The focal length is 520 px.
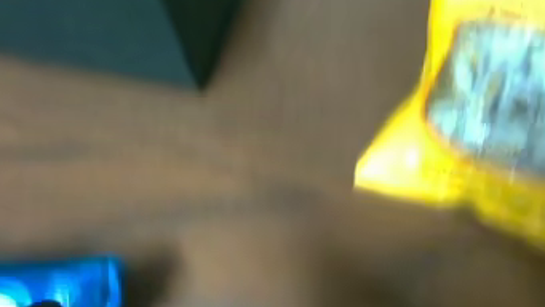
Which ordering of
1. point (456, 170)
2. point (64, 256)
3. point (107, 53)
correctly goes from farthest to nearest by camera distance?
point (107, 53)
point (64, 256)
point (456, 170)

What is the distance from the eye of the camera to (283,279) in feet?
0.723

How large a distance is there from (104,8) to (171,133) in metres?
0.065

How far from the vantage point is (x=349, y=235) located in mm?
226

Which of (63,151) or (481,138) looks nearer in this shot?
(481,138)

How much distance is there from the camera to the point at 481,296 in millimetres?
208

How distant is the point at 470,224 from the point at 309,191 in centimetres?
7.3

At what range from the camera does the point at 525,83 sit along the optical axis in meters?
0.216

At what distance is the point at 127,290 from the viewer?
22.5cm

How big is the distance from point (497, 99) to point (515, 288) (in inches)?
3.14

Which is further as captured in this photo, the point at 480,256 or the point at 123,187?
the point at 123,187

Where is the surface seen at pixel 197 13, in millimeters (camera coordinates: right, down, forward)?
(-33, -63, 238)

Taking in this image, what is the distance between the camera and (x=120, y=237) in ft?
0.776

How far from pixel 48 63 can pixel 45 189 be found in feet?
0.235

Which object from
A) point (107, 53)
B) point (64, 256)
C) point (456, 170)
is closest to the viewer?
point (456, 170)

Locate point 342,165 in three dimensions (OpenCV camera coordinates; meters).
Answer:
(0.033, 0.006, 0.242)

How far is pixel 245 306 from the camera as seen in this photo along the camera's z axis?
21.7 centimetres

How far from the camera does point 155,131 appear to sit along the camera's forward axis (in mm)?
260

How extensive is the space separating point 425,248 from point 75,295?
13.9 cm

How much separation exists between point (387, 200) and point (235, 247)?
0.232 ft

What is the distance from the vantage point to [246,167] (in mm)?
246

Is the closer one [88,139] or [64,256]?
[64,256]

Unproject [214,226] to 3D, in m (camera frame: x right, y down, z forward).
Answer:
(-0.025, 0.032, 0.234)
